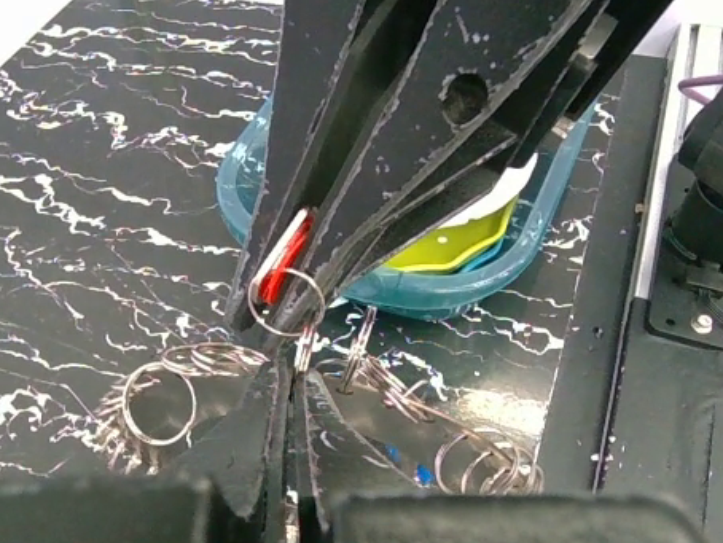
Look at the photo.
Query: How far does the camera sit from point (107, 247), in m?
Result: The camera is separated from point (107, 247) by 0.552 m.
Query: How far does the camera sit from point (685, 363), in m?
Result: The camera is separated from point (685, 363) by 0.464 m.
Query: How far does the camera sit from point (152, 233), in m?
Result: The camera is separated from point (152, 233) by 0.561 m.
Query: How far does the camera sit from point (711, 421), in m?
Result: The camera is separated from point (711, 421) by 0.437 m.
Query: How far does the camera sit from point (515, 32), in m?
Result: The camera is separated from point (515, 32) by 0.099 m.
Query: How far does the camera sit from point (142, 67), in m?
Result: The camera is separated from point (142, 67) by 0.719 m.
